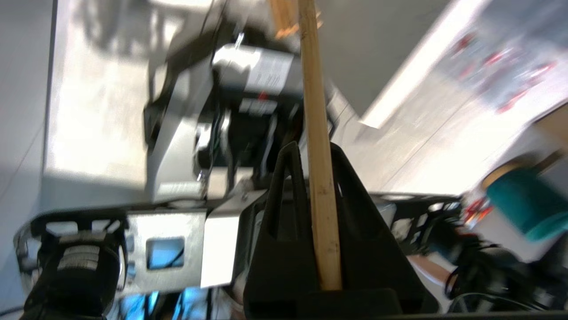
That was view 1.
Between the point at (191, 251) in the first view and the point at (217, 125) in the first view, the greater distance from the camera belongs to the point at (217, 125) in the first view.
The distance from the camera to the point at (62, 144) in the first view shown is 99 cm.
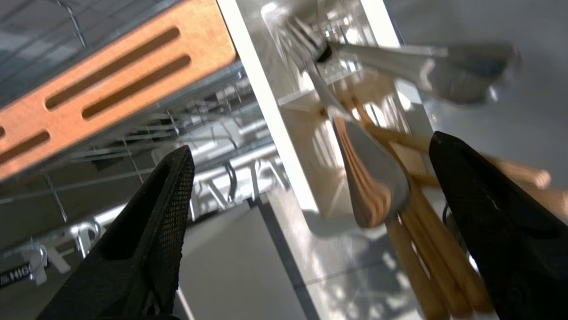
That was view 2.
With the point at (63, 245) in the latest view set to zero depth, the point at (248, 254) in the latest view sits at 27 cm.
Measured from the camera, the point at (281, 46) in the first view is 73 cm away.
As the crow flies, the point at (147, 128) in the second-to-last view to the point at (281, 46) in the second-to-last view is 42 cm.
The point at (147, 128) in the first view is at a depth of 79 cm.
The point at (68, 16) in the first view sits 75 cm from the camera.
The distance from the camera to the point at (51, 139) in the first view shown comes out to 97 cm.
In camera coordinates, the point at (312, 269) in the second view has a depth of 77 cm.
